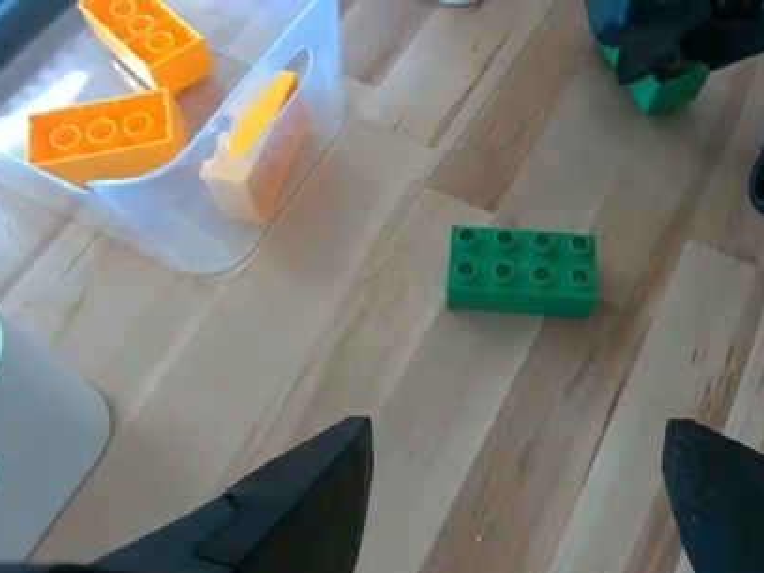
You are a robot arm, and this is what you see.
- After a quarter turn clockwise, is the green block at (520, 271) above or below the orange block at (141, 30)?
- Below
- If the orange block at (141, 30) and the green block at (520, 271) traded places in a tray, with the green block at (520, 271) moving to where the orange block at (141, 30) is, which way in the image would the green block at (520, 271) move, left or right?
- Left
